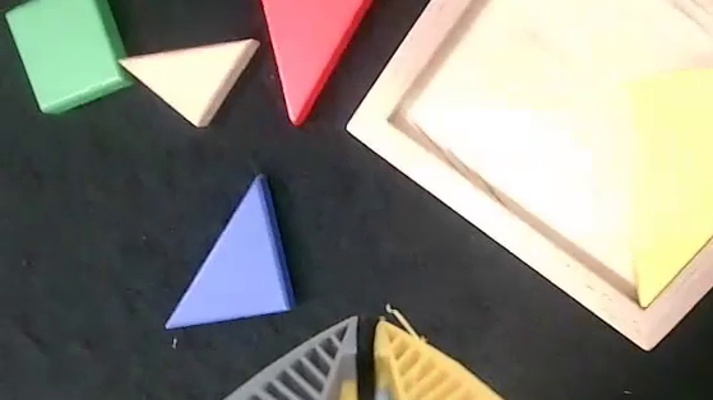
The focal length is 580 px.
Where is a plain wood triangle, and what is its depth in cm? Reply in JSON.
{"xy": [193, 74], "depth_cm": 19.0}
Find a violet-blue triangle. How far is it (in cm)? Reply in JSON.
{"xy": [236, 266], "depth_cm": 20.1}
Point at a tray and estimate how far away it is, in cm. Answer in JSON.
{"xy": [498, 219], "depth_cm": 18.3}
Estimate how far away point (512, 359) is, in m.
0.198
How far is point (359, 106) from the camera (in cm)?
18.9
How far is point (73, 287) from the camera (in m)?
0.225
